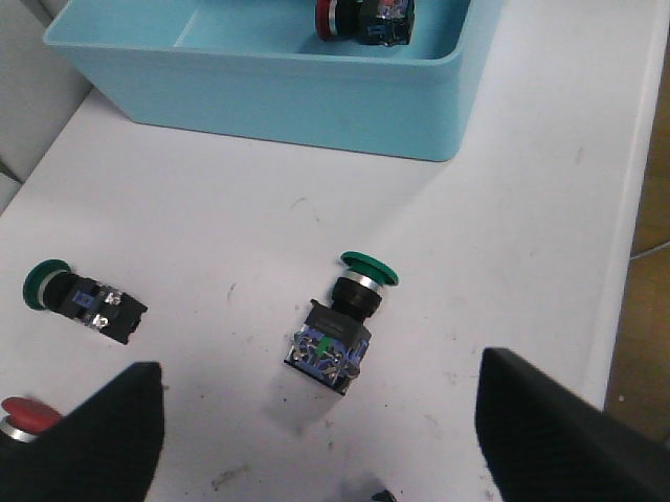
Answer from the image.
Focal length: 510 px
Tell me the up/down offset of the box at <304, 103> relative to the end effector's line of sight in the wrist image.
up: 0.032 metres
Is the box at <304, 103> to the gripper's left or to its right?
left
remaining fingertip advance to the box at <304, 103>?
approx. 0.240 metres
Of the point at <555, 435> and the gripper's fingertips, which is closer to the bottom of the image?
the point at <555, 435>
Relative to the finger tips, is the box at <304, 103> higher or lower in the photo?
higher
